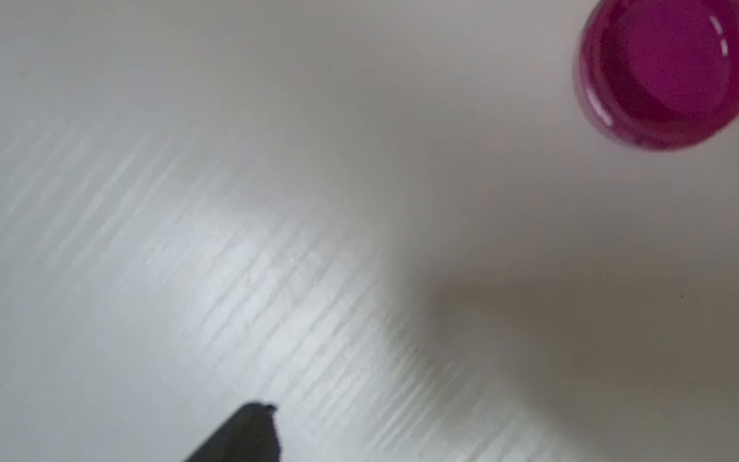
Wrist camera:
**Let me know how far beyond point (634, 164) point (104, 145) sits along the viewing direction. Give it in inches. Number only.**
1.1

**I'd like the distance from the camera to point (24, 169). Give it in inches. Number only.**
6.0

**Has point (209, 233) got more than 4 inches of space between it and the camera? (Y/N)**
Y

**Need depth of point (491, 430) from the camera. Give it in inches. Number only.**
5.4

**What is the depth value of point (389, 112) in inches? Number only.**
5.2

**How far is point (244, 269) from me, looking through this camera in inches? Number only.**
5.7

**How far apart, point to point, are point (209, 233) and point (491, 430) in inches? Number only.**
2.9

